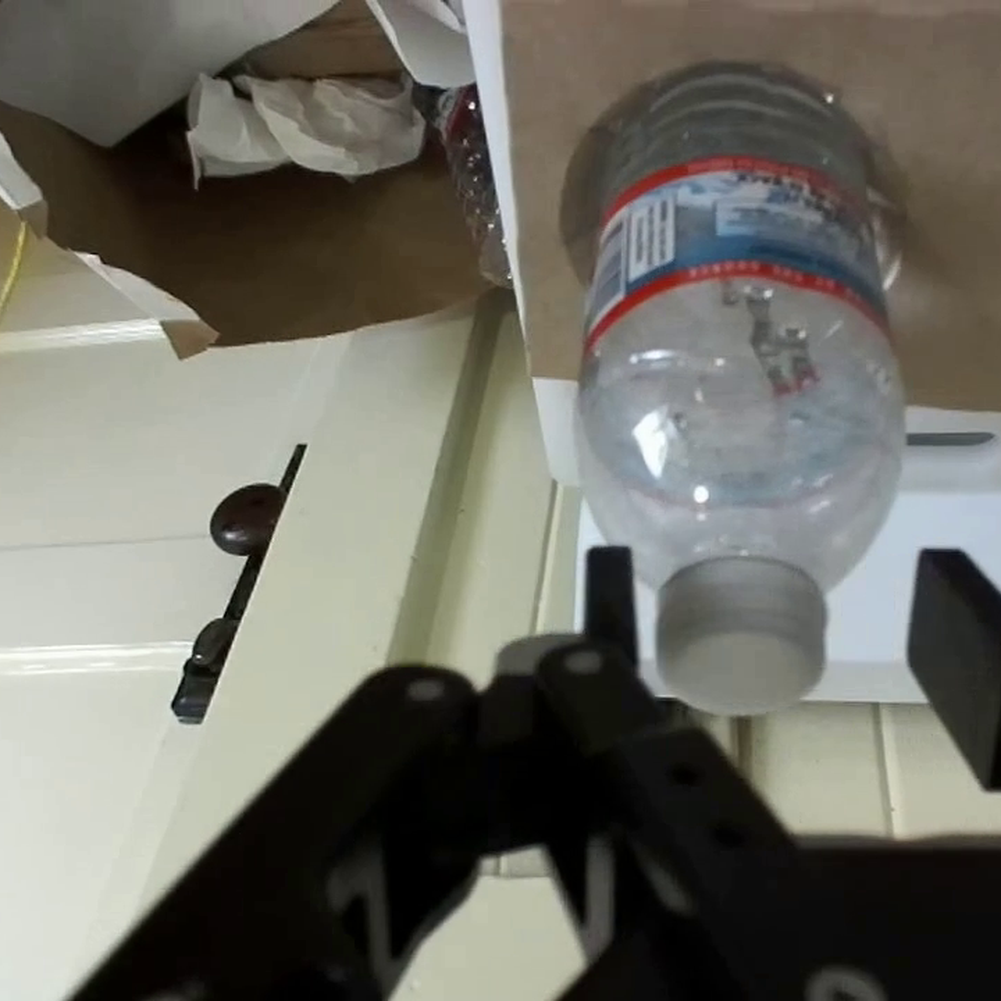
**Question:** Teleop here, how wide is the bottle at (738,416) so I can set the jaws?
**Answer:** 5.8 centimetres

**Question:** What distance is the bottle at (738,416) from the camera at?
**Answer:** 17.1 centimetres

